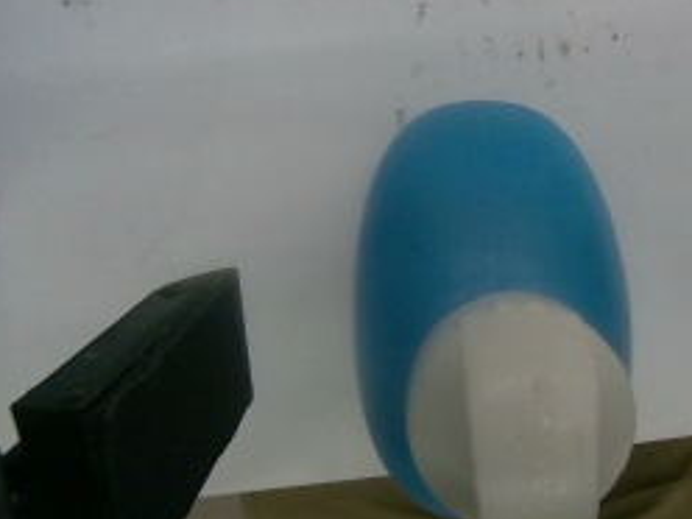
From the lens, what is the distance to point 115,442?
0.068 meters

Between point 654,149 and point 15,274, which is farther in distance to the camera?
point 15,274

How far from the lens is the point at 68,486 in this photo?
68 mm

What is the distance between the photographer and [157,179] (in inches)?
10.89

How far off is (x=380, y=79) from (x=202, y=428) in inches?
7.97

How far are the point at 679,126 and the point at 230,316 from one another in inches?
9.21

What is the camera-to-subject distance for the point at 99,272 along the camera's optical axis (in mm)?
286

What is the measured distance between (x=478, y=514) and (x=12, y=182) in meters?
0.266

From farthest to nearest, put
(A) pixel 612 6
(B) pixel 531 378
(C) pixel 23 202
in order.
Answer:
(C) pixel 23 202, (A) pixel 612 6, (B) pixel 531 378

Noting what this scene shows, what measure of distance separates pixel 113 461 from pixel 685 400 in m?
0.275

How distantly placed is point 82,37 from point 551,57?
0.197 m

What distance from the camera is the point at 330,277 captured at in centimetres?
27.5

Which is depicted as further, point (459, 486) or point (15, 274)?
point (15, 274)

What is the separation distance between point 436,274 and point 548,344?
0.026 metres

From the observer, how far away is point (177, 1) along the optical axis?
0.264 metres

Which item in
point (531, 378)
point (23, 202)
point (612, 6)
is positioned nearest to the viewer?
point (531, 378)

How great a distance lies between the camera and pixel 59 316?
0.953 ft

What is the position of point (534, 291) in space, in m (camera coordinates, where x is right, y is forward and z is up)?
(0.030, 0.093, -0.005)

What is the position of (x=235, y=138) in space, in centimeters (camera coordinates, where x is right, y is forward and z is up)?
(-4.6, 27.0, 5.2)

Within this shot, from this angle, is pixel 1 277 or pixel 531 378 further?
pixel 1 277

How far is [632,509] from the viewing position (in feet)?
1.163

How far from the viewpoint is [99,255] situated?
284 mm

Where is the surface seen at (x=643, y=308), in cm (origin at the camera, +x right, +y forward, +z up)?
(13.7, 26.2, -2.3)
